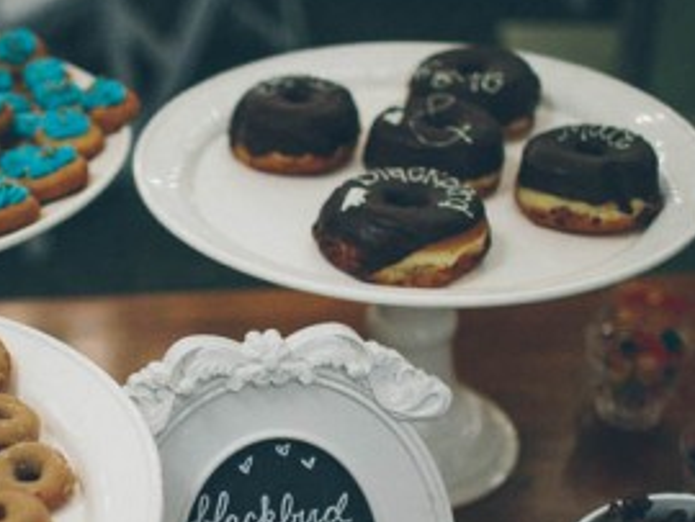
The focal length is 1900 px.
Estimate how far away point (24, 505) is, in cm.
77.8
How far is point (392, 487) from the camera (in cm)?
84.2
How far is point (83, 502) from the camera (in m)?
0.797
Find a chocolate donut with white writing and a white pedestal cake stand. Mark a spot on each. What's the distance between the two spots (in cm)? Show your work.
Chocolate donut with white writing: at (405, 227), depth ≈ 92.4 cm
White pedestal cake stand: at (405, 315), depth ≈ 100.0 cm
Difference in the image plane ≈ 3.8 cm
Depth difference = 100.0 - 92.4 = 7.6 cm
Distance = √(difference in the image plane² + depth difference²) = √(3.8² + 7.6²) = 8.5 cm
